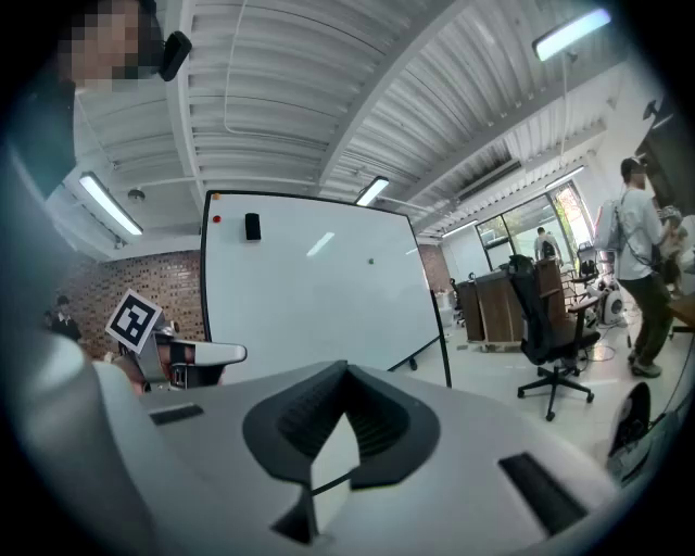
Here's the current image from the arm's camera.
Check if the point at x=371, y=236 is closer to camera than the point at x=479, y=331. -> yes
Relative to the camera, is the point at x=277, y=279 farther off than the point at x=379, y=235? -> no
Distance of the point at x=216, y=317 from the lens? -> 44.3cm
